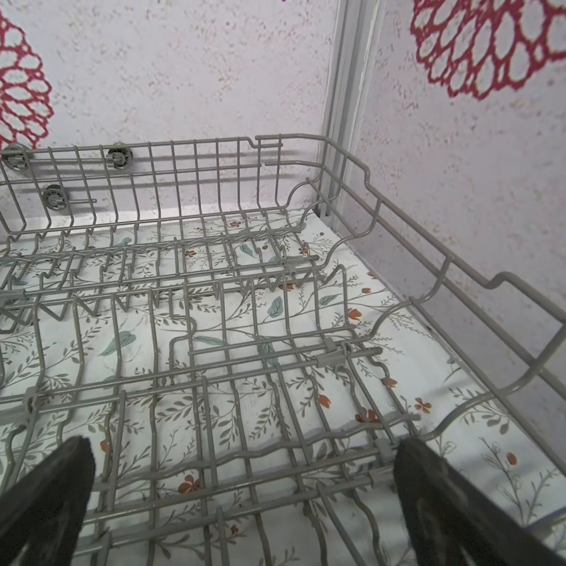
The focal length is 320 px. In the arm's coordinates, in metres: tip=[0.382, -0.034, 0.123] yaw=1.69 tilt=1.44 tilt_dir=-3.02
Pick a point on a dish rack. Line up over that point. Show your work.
Dish rack: pixel (162, 230)
Where the gripper would land: below the picture
Offset right in the picture ≈ -0.120 m
Offset up in the picture ≈ 0.348 m
Picture right, in the arm's axes = (cos(yaw), sin(yaw)) = (cos(1.69), sin(1.69)) = (-0.119, 0.993)
Picture up, in the arm's axes = (-sin(yaw), cos(yaw)) = (-0.993, -0.119)
Move = offset right × picture right + offset up × picture up = -0.120 × (-0.119, 0.993) + 0.348 × (-0.993, -0.119) = (-0.331, -0.161) m
Goal = tip + move = (0.382, -0.034) + (-0.331, -0.161) = (0.051, -0.195) m
Distance to move = √((-0.331)² + (-0.161)²) = 0.368 m
Lined up before moving (within 0.02 m)? 0.368 ≥ 0.02, so no
